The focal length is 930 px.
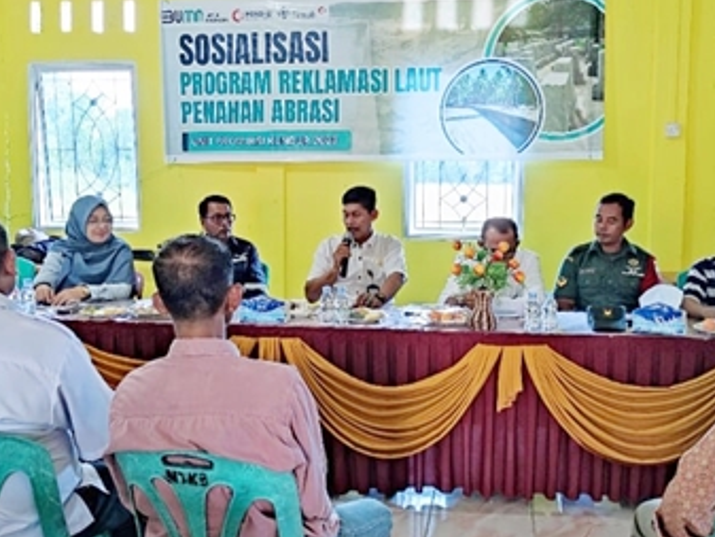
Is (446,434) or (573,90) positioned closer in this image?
(446,434)

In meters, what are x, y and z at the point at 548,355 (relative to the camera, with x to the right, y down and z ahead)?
(0.66, 0.30, 3.22)

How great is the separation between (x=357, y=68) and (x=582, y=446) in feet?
10.0

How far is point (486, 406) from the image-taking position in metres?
3.31

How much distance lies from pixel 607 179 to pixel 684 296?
68.4 inches

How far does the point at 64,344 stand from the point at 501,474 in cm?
191

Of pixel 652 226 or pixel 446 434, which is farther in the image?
pixel 652 226

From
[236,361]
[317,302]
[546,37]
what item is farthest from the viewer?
[546,37]

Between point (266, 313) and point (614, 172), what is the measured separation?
8.91 feet

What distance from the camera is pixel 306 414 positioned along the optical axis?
1.77 metres

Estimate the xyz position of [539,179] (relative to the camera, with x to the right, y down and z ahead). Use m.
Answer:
(1.10, -0.54, 5.58)

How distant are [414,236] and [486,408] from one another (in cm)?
256

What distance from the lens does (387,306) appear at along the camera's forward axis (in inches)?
155

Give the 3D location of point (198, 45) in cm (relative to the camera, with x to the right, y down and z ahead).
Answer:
(-98, -138, 575)

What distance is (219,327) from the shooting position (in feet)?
6.15

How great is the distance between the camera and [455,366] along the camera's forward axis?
10.8 ft

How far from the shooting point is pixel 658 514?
1.70 metres

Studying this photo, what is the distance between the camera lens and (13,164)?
6172 millimetres

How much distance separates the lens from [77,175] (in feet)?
20.2

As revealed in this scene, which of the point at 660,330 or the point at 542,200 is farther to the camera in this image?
the point at 542,200

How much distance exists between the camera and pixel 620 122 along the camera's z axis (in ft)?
17.9

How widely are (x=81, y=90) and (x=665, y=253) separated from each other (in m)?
3.82

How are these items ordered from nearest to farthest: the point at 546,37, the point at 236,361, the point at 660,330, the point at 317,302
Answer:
the point at 236,361 < the point at 660,330 < the point at 317,302 < the point at 546,37
